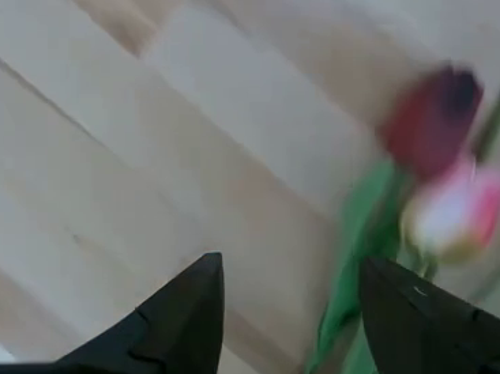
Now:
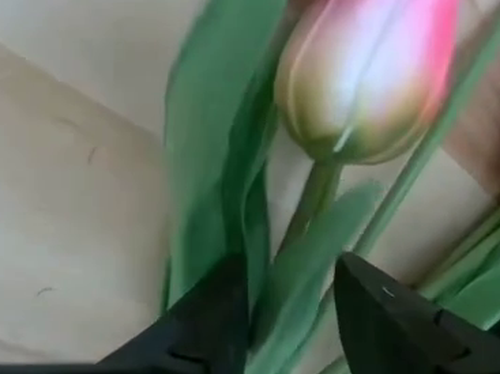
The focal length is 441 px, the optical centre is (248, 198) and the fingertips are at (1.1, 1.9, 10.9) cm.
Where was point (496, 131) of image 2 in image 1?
out of view
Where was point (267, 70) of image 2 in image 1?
[392, 218]
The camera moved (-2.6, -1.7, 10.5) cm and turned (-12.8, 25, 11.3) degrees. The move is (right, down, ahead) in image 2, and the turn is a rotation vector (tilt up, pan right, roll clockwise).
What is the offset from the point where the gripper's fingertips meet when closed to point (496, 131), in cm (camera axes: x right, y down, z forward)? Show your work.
Same point in image 1: out of view, so can't triangulate
Estimated depth ≈ 15.1 cm
Right of the camera = (x − centre x) × depth / focal length = (496 − 248) × 15.1 / 441 = 8.5 cm
Down from the camera = (y − centre y) × depth / focal length = (131 − 198) × 15.1 / 441 = -2.3 cm
Offset = (right, down, depth) − fingertips = (8.5, -2.3, 15.1) − (1.1, 1.9, 10.9) = (7.4, -4.2, 4.2) cm
If I closed now, would that point be between the fingertips? no
